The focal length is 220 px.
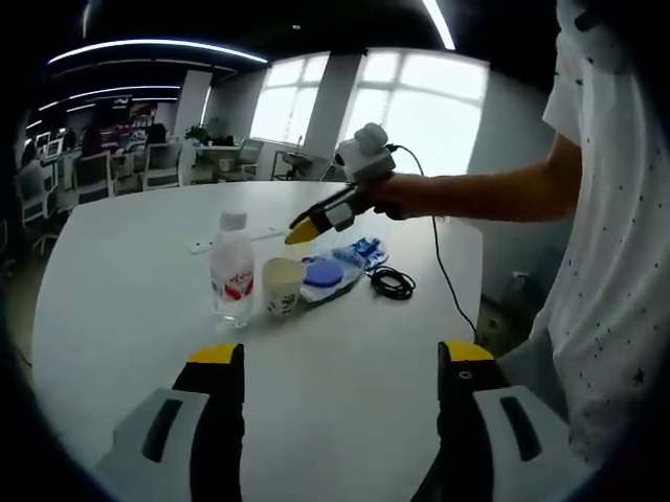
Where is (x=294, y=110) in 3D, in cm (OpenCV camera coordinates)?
(-81.1, -240.2, 322.1)

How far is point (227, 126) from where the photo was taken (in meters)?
4.395

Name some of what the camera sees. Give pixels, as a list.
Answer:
- counter (126, 282)

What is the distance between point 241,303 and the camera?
27.1cm

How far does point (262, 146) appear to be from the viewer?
2853 mm

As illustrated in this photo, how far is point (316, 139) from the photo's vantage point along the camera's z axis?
300.8 centimetres

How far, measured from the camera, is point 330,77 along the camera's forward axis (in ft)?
8.582

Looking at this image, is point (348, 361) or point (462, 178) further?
point (348, 361)

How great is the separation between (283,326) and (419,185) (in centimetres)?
28.9

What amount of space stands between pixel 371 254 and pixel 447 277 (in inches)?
10.37

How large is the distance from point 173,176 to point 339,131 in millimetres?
2227

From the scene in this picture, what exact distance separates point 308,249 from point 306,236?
295 millimetres

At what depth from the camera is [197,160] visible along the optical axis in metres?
4.308

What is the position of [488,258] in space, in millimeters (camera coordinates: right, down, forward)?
(1599, 111, 2012)

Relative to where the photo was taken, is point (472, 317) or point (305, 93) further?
point (305, 93)

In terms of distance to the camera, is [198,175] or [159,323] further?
[198,175]

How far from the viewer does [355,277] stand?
1.580ft

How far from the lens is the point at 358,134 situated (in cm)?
26.5
